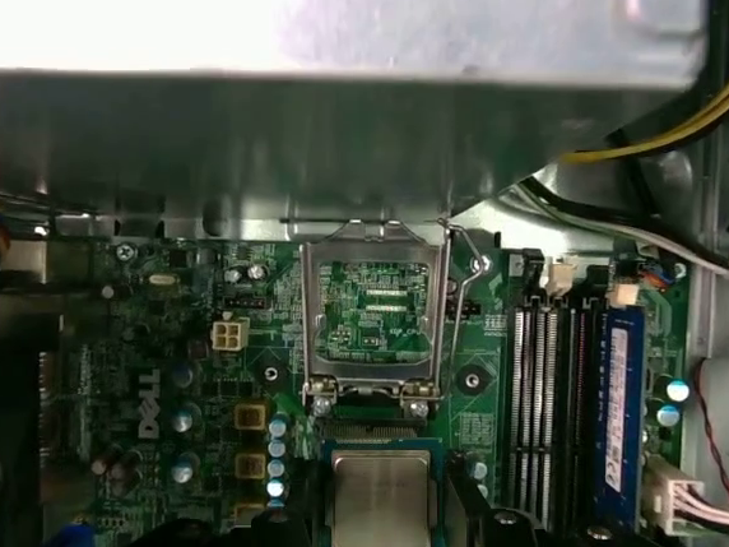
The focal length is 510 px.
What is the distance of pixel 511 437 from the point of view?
0.19 metres

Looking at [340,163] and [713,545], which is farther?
[713,545]

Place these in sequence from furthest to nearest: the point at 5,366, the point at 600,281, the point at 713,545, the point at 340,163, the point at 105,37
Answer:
the point at 713,545
the point at 600,281
the point at 5,366
the point at 340,163
the point at 105,37

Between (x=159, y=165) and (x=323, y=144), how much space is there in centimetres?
3.7

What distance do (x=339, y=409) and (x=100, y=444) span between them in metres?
0.09

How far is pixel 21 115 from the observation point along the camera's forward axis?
0.203 ft

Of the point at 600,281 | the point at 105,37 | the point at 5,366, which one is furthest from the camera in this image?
the point at 600,281

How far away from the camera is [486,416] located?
189 mm

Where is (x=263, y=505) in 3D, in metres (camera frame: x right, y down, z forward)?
(-0.037, 0.086, 0.183)

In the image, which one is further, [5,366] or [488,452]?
[488,452]

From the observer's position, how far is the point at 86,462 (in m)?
0.19

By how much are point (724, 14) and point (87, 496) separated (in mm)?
301

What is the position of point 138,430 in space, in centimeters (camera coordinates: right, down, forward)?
(-8.6, 6.0, 18.8)

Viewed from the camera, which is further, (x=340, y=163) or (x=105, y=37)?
(x=340, y=163)

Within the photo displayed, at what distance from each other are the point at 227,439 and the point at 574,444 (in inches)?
5.04

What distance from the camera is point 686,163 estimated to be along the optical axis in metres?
0.20

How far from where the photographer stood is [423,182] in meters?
0.10

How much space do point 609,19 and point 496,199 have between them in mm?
152

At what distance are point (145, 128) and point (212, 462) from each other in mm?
154

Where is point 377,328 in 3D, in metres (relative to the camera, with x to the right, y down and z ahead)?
(0.005, 0.020, 0.188)

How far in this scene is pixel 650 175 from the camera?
0.20 metres

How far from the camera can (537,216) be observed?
19.5 centimetres

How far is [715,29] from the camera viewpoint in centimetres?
19.6
